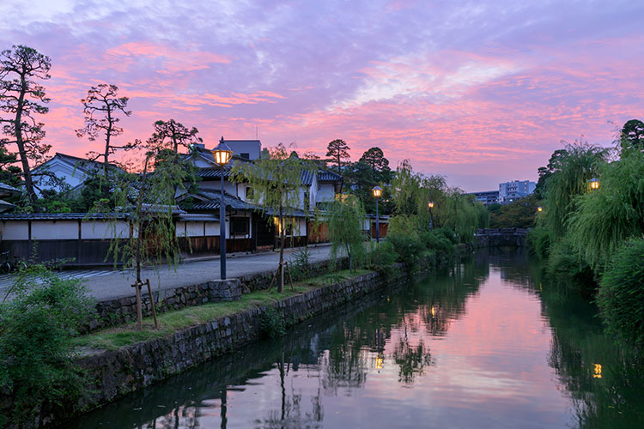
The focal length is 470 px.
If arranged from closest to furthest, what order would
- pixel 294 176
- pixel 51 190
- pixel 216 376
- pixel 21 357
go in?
pixel 21 357
pixel 216 376
pixel 294 176
pixel 51 190

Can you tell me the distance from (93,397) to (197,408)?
1.76 metres

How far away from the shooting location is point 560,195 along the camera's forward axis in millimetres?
24531

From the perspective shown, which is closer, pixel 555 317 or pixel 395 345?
pixel 395 345

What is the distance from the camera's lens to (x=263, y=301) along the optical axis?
44.4ft

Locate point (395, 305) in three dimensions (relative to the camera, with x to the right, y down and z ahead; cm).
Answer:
(315, 389, 1998)

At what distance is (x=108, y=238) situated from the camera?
59.1 ft

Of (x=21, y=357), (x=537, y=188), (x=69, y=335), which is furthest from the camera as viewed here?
(x=537, y=188)

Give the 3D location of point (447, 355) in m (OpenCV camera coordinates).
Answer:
(3.22, 3.62, 11.91)

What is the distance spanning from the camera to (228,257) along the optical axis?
83.0 feet

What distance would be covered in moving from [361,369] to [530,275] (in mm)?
23931

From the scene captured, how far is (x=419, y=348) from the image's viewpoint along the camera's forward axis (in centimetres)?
1268

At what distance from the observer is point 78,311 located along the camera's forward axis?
7.59 m

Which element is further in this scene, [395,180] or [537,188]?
[537,188]

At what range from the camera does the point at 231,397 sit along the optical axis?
8773 millimetres

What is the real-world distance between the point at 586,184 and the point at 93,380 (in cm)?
2347

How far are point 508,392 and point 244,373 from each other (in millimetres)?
5455

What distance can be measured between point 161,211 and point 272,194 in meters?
6.46

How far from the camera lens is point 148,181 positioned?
9672 mm

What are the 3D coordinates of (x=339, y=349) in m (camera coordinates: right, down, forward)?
(0.48, 3.67, 12.62)

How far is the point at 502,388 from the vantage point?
9.24 m

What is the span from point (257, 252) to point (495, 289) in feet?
46.3
